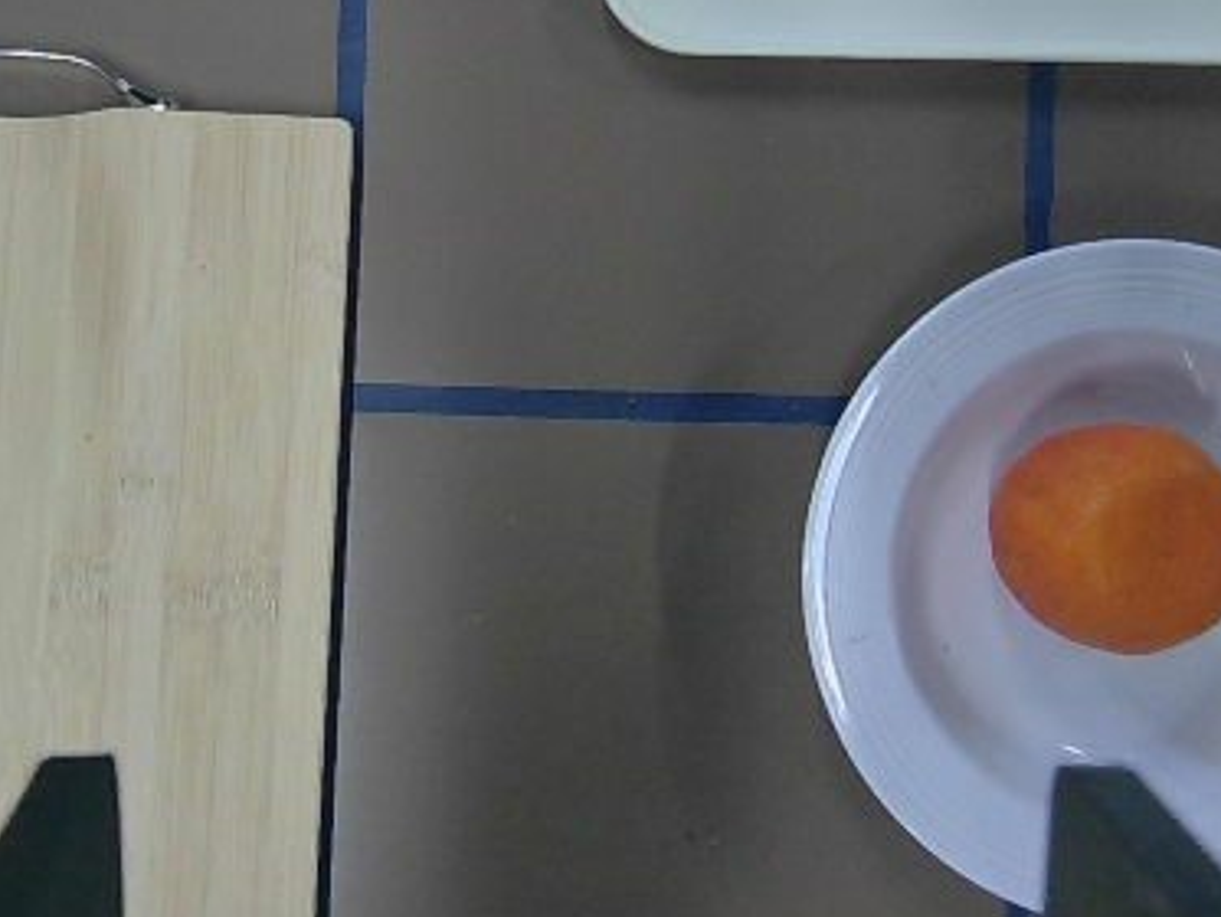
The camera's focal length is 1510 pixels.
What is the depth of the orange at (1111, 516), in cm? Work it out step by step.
Physical size ≈ 7.0 cm
Endpoints: (1083, 429), (1156, 649)
Apparent size = sqrt((1156 - 1083)^2 + (649 - 429)^2) = 232 px
Distance = focal length * physical size / apparent size = 1510 * 7.0 / 232 = 45.6 cm
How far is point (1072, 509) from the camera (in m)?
0.47
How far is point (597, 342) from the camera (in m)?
0.53
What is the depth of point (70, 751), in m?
0.52
